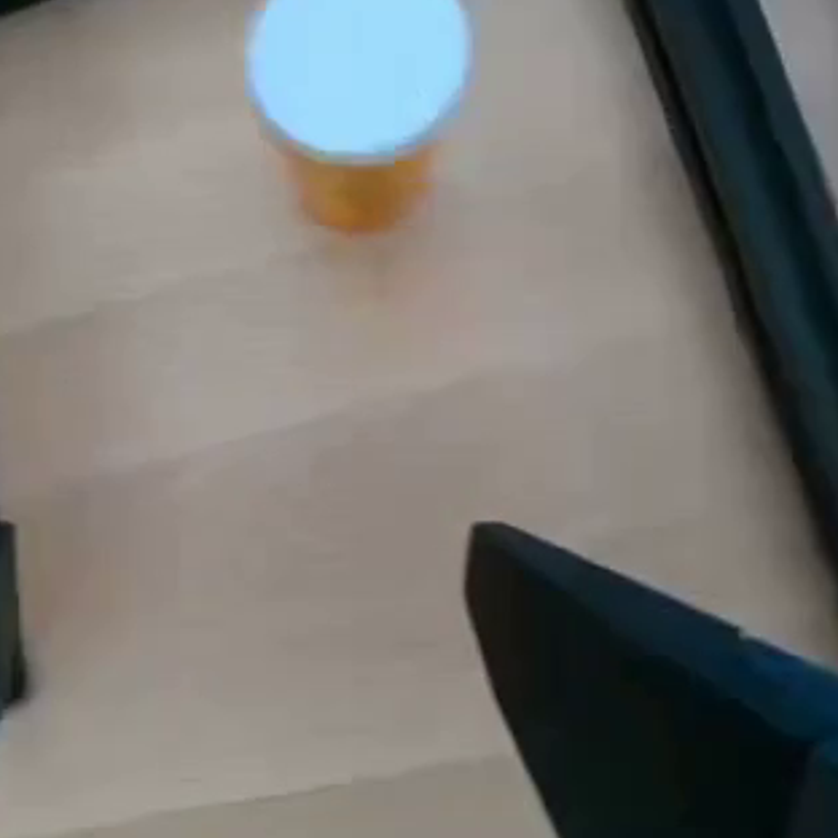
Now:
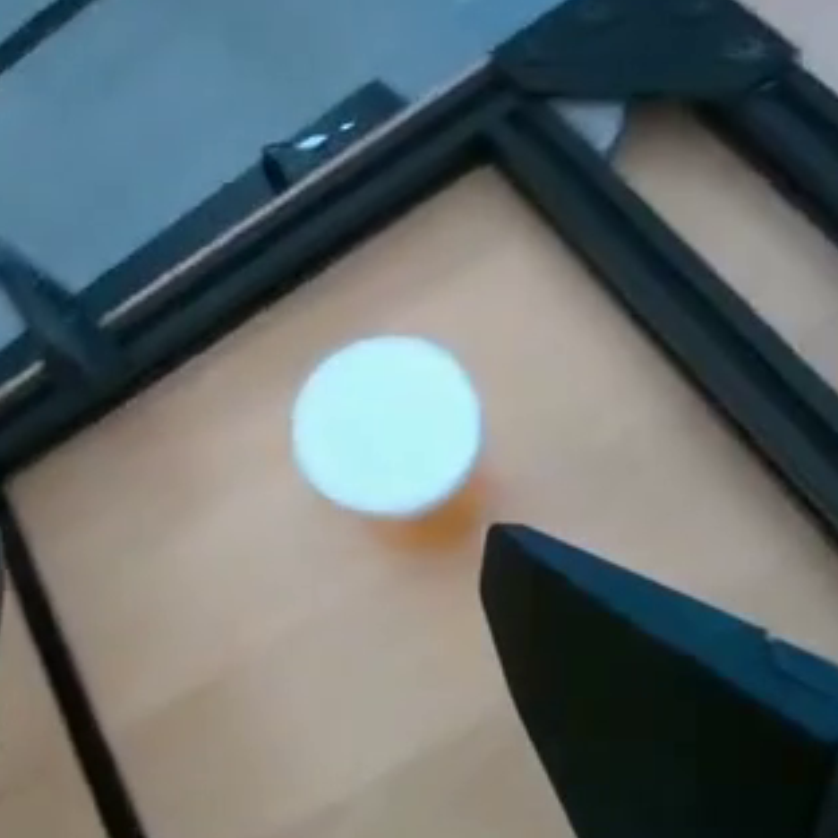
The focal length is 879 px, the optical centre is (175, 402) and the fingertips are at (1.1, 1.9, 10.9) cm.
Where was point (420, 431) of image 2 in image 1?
[392, 65]
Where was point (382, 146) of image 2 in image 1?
out of view
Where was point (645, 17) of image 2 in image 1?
out of view
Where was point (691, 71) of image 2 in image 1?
out of view
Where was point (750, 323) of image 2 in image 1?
[767, 64]
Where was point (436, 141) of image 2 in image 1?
out of view
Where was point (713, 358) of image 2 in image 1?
[713, 92]
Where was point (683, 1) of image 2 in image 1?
out of view
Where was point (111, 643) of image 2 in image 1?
out of view
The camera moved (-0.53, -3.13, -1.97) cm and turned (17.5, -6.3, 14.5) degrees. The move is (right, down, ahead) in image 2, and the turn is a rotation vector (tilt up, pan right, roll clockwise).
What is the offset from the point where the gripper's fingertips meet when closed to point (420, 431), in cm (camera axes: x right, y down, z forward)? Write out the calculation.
Same point in image 1: (392, 65)
Lens distortion: small
Corrected for the turn = (392, 65) rotated by (-17.5, 6.3, -14.5) degrees = (422, 289)
Parallax in y = 289 - 431 = -142 px
Pixels from centre = 289 - 402 = -113 px
Depth = (focal length × move down - pixels from centre × move ahead) / parallax = (879 × (-3.13) - (-113) × (-1.97)) / (-142) = (-2751.27 - 222.61) / (-142) = -2973.88 / (-142) = 20.9 cm
Right of the camera = (x - centre x) × depth / focal length = (420 - 175) × 20.9 / 879 = 5.8 cm
Down from the camera = (y - centre y) × depth / focal length = (431 - 402) × 20.9 / 879 = 0.7 cm
From the fingertips = (right, down, depth) - fingertips = (5.8, 0.7, 20.9) - (1.1, 1.9, 10.9) = (4.7, -1.2, 10.0) cm
Between the fingers? no
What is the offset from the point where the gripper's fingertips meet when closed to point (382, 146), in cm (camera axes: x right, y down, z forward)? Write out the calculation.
Same point in image 1: out of view, so can't triangulate
Estimated depth ≈ 28.8 cm
Right of the camera = (x - centre x) × depth / focal length = (382 - 175) × 28.8 / 879 = 6.8 cm
Down from the camera = (y - centre y) × depth / focal length = (146 - 402) × 28.8 / 879 = -8.4 cm
From the fingertips = (right, down, depth) - fingertips = (6.8, -8.4, 28.8) - (1.1, 1.9, 10.9) = (5.7, -10.3, 17.9) cm
Between the fingers? no
